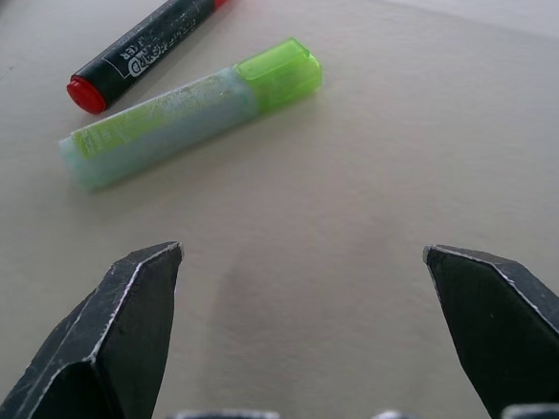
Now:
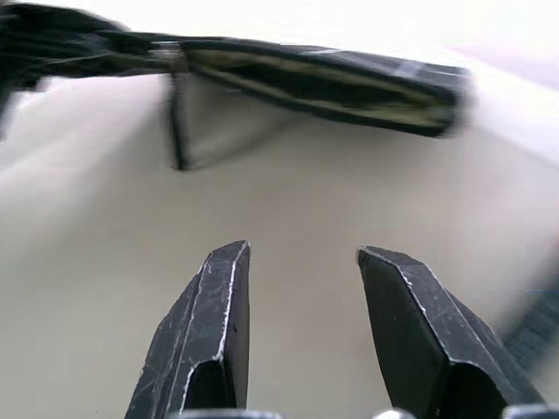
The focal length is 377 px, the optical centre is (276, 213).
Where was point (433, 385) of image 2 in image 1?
on the gripper
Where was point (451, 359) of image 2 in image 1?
on the gripper
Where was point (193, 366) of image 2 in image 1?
on the gripper
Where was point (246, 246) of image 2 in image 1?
on the gripper
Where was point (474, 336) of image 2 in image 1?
on the gripper
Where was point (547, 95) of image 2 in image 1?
out of view
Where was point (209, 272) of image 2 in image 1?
on the gripper
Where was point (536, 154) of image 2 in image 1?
out of view
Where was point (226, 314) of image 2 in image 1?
on the gripper
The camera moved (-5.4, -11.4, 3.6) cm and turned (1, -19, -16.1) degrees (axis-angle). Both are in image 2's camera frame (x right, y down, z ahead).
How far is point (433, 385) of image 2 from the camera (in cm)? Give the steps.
In image 1: it moves with the camera, so can't triangulate
Depth ≈ 6.1 cm
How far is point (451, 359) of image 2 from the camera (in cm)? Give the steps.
In image 1: it moves with the camera, so can't triangulate
Depth ≈ 5.8 cm
